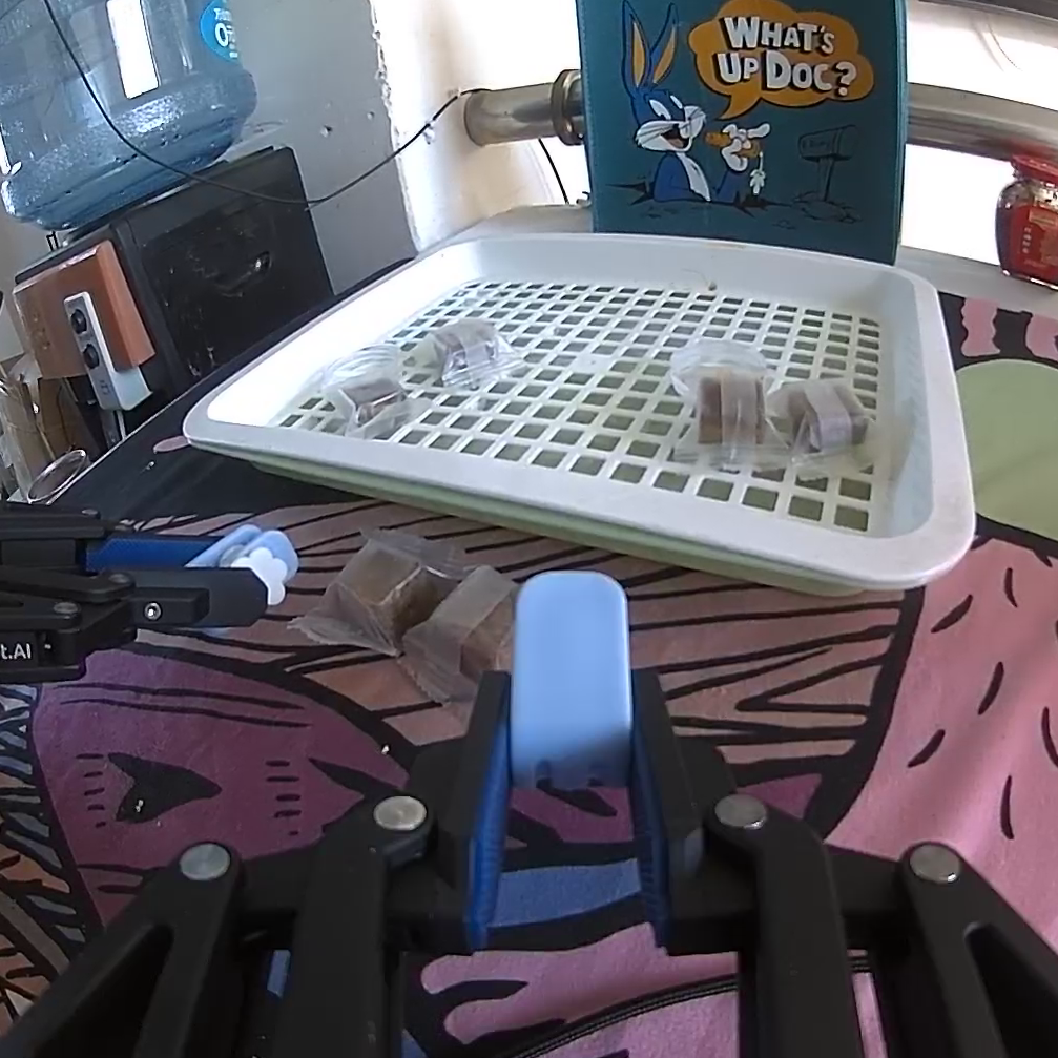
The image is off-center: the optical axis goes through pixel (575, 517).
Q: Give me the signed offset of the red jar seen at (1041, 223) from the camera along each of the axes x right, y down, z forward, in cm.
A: (36.8, -23.4, 36.3)
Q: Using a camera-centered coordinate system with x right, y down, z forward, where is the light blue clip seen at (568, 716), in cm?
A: (0.0, 3.2, 10.4)
